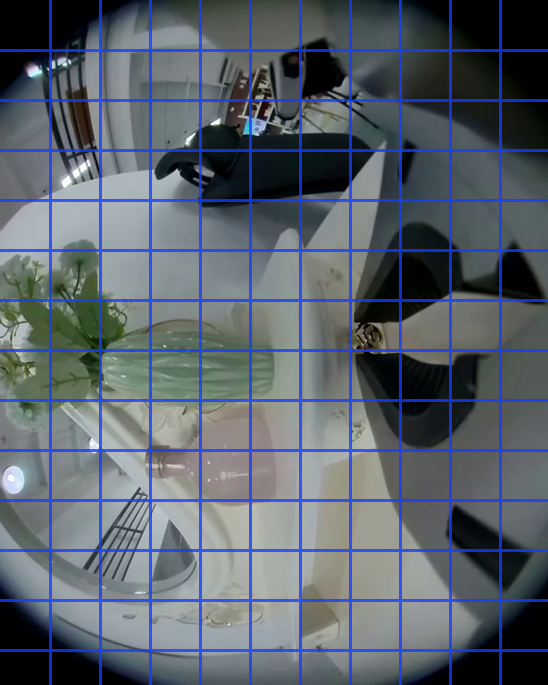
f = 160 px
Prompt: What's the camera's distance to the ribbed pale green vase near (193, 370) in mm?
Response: Close to 98 millimetres.

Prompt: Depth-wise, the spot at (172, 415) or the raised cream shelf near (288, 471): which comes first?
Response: The raised cream shelf near (288, 471).

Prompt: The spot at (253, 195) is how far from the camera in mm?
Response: It's roughly 205 millimetres from the lens.

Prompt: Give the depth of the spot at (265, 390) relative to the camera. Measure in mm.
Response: About 123 millimetres.

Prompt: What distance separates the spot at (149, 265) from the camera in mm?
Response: I'd say 244 millimetres.

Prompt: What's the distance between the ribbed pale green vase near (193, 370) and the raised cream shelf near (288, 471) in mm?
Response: Estimated: 89 millimetres.

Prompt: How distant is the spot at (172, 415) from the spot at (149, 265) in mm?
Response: Best guess: 272 millimetres.

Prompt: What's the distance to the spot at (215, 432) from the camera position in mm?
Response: Roughly 117 millimetres.

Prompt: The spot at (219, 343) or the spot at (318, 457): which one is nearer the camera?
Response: The spot at (318, 457) is nearer.

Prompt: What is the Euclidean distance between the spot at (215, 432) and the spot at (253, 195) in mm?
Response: Roughly 321 millimetres in a straight line.

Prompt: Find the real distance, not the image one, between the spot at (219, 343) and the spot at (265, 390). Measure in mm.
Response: It's about 51 millimetres.

